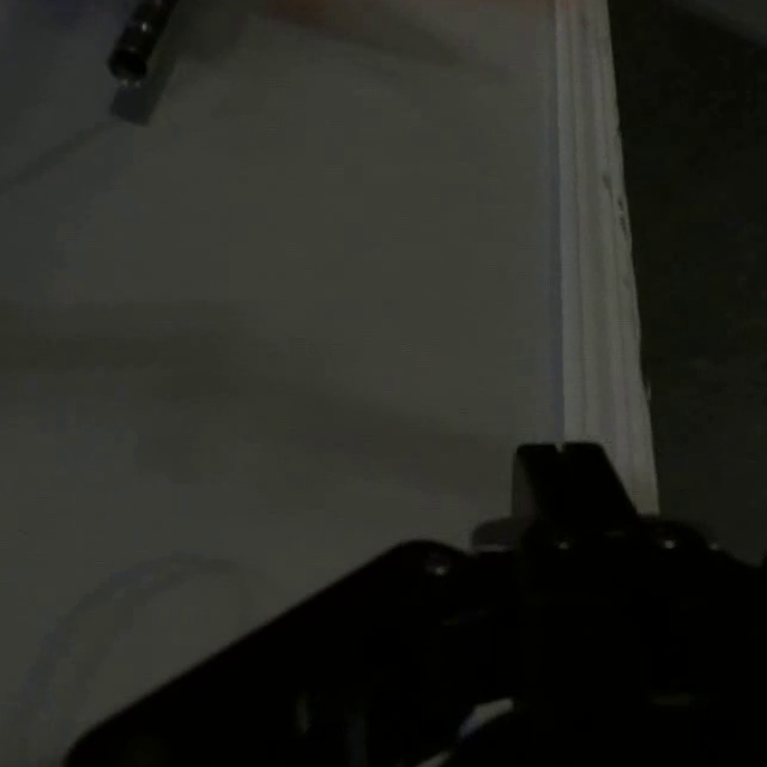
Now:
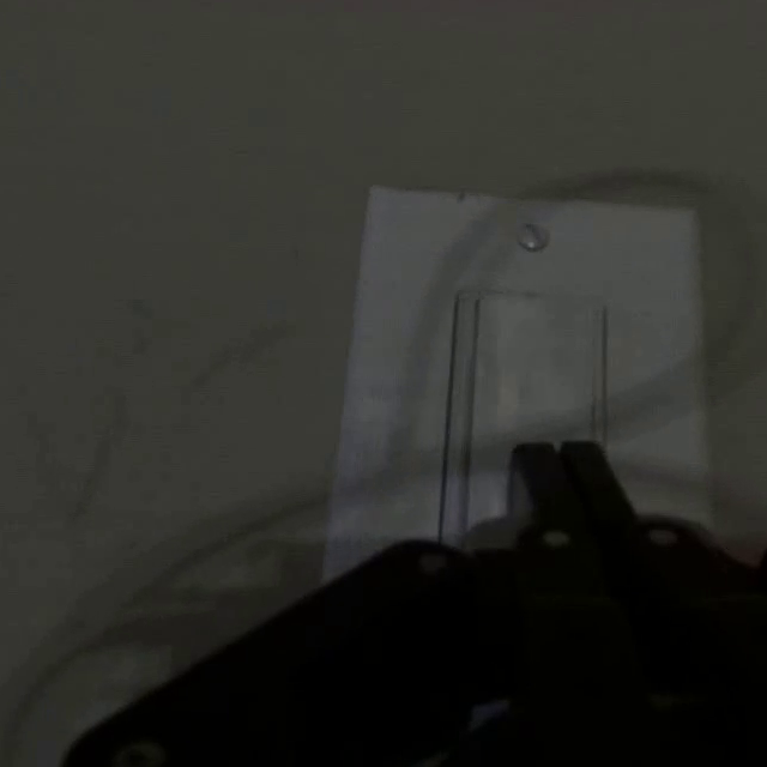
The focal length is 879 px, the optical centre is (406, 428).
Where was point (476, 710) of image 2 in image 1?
on the gripper
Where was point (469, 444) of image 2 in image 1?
out of view
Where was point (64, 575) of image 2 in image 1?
out of view
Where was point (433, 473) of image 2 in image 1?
out of view
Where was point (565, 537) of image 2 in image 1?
on the gripper
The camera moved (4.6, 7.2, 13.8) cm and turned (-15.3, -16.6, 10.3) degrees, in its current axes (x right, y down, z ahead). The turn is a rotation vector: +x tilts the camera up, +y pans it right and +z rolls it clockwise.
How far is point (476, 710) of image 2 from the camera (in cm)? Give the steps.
In image 1: it moves with the camera, so can't triangulate
Depth: about 12.8 cm
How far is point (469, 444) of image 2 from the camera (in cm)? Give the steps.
In image 1: out of view, so can't triangulate
Depth: about 19.2 cm
